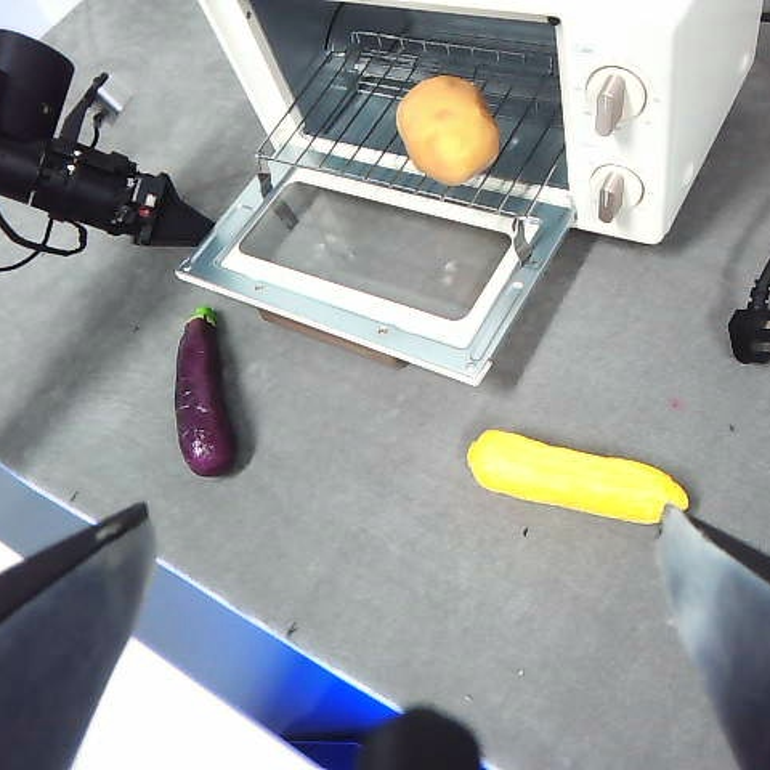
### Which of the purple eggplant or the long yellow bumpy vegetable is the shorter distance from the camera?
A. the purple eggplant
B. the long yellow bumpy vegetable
B

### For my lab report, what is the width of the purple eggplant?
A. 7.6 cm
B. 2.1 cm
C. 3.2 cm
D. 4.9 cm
C

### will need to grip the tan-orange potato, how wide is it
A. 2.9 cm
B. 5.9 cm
B

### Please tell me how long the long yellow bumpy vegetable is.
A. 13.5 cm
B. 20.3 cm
A

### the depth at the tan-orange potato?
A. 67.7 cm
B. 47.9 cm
B

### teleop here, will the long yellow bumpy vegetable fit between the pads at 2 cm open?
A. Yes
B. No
B

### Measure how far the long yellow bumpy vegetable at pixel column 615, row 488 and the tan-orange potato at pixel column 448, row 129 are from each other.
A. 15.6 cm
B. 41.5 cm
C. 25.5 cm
C

